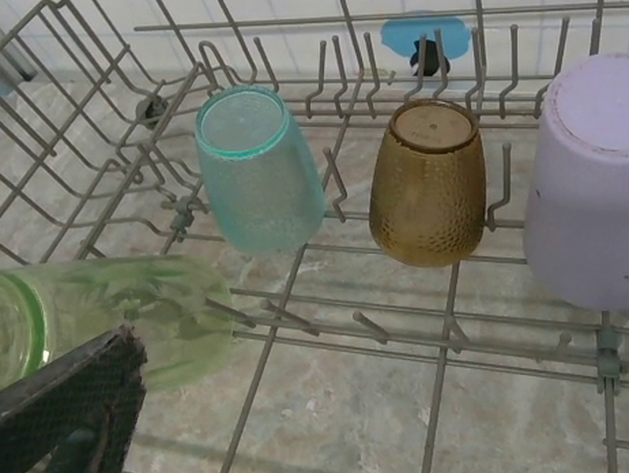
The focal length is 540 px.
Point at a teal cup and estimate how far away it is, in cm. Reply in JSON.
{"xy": [263, 173], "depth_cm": 30.2}
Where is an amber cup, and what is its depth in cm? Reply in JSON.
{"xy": [425, 181], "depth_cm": 28.5}
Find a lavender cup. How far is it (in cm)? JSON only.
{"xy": [614, 181], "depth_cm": 21.2}
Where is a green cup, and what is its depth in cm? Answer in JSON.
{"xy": [78, 316], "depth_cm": 23.1}
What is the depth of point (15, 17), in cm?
64.8
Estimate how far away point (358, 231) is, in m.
0.416
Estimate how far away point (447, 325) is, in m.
0.349
